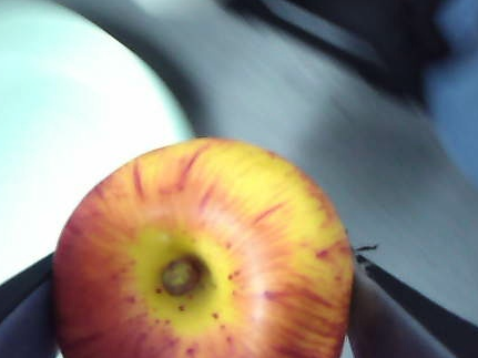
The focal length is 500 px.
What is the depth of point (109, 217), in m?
0.107
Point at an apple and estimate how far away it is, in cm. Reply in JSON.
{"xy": [204, 261], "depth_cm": 10.3}
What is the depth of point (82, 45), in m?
0.267
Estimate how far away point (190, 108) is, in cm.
27.3
